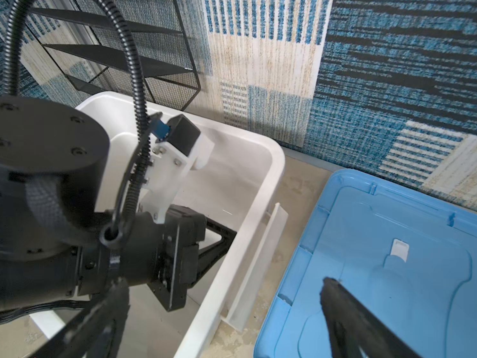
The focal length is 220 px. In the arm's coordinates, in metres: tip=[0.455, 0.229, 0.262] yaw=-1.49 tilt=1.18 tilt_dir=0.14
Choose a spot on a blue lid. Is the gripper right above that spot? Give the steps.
Blue lid: at (449, 296)
Where the gripper would land: (248, 343)
Error right in the picture ≈ 0.257 m
Error up in the picture ≈ 0.038 m
Picture right, in the arm's axes = (cos(yaw), sin(yaw)) = (cos(-1.49), sin(-1.49)) = (0.081, -0.997)
Picture up, in the arm's axes = (-sin(yaw), cos(yaw)) = (0.997, 0.081)
Move = error right × picture right + error up × picture up = 0.257 × (0.081, -0.997) + 0.038 × (0.997, 0.081) = (0.059, -0.253) m
Goal = tip + move = (0.455, 0.229) + (0.059, -0.253) = (0.514, -0.024) m
Length of the move = √(0.059² + (-0.253)²) = 0.260 m
Lined up (within 0.02 m)? 0.260 ≥ 0.02, so no
